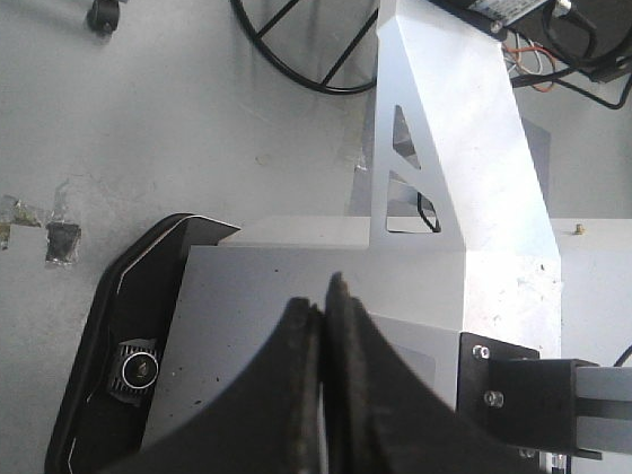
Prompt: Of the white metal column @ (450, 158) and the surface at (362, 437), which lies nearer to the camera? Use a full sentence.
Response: From the camera's viewpoint, the closer of the white metal column @ (450, 158) and the surface at (362, 437) is the surface at (362, 437).

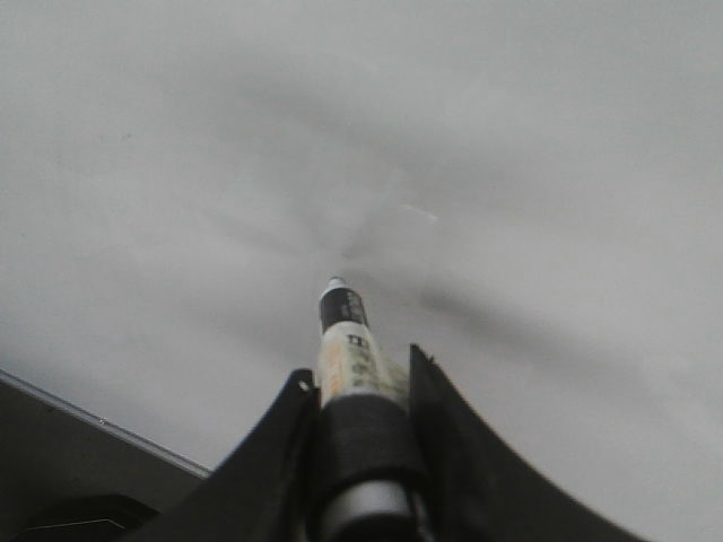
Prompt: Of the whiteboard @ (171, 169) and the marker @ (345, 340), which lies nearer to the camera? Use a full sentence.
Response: From the camera's viewpoint, the closer of the whiteboard @ (171, 169) and the marker @ (345, 340) is the marker.

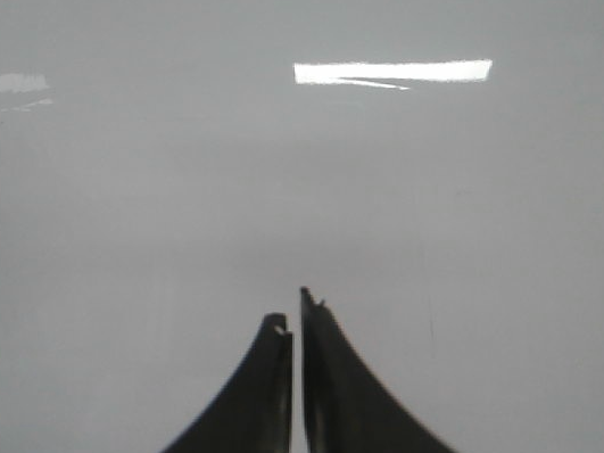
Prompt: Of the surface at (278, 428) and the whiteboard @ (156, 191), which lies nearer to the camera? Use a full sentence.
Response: From the camera's viewpoint, the closer of the surface at (278, 428) and the whiteboard @ (156, 191) is the surface at (278, 428).

